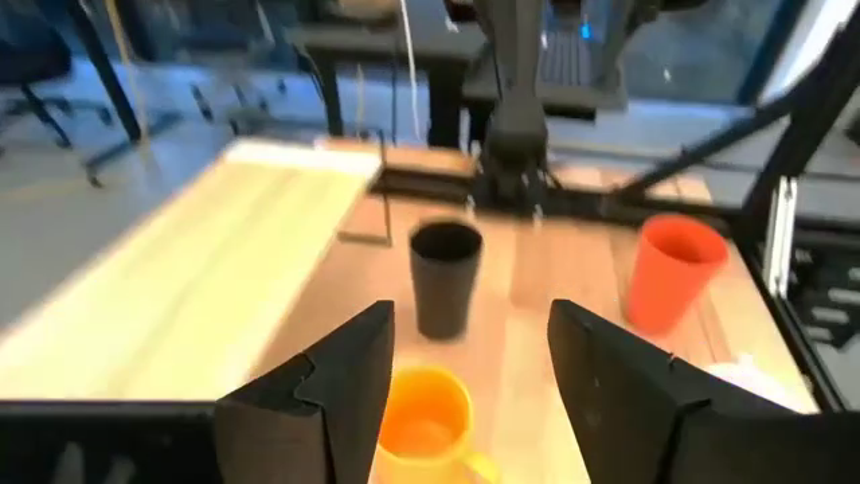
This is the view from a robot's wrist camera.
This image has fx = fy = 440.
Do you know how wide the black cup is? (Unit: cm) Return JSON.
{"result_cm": 6.5}
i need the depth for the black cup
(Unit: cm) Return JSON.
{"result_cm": 43.4}
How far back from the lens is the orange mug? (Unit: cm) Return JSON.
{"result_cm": 42.0}
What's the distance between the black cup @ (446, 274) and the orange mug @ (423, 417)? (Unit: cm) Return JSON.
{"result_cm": 13.9}
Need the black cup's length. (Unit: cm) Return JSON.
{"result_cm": 14.0}
